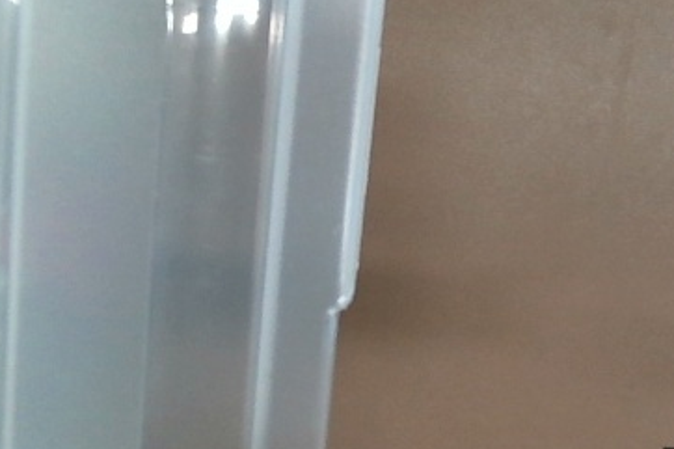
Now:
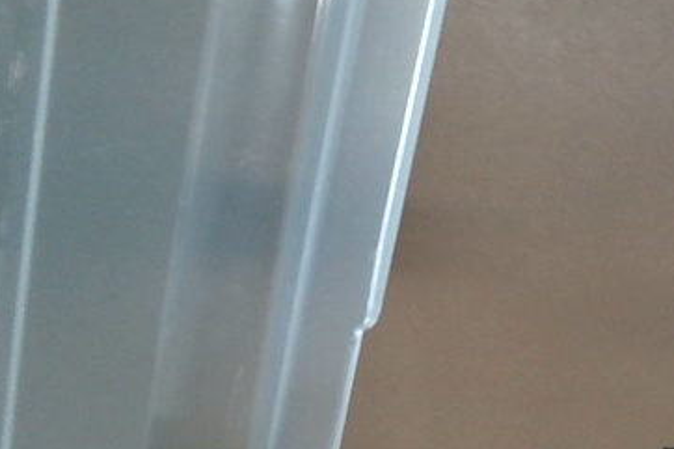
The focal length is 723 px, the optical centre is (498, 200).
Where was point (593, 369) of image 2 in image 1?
out of view
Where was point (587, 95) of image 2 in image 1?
out of view
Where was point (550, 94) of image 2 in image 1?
out of view
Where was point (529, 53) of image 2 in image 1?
out of view
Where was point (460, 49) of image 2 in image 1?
out of view
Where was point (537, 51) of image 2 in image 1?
out of view
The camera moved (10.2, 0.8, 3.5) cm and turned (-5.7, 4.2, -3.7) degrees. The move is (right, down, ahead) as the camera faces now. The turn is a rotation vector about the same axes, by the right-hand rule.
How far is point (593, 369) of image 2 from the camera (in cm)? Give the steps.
In image 1: out of view, so can't triangulate
Estimated depth ≈ 35.0 cm
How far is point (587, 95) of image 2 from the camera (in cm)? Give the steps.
In image 1: out of view, so can't triangulate
Estimated depth ≈ 31.2 cm
